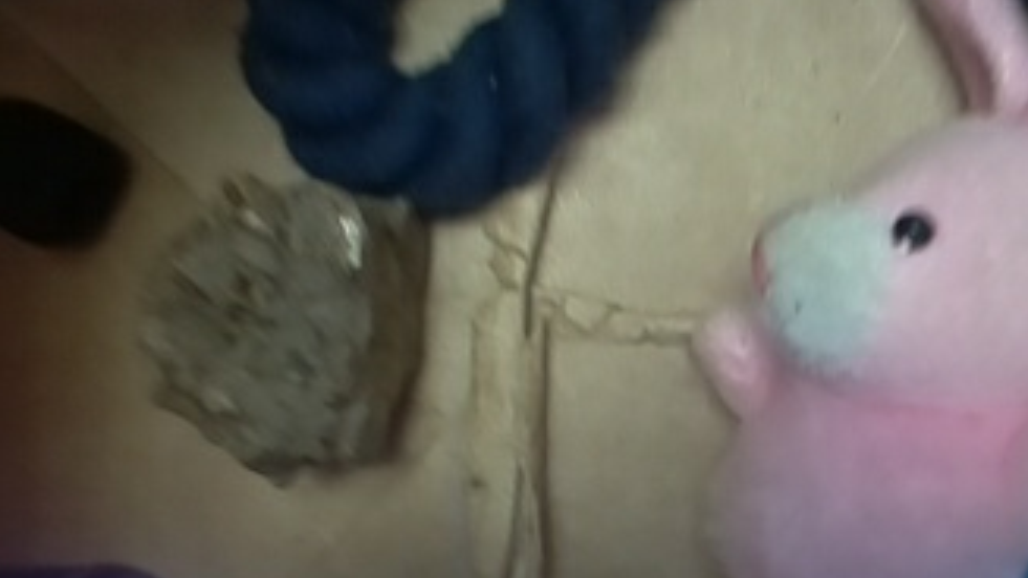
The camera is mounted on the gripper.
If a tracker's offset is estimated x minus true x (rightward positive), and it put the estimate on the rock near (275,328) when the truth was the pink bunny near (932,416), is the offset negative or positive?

Negative

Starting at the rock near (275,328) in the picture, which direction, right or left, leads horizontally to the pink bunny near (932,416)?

Right

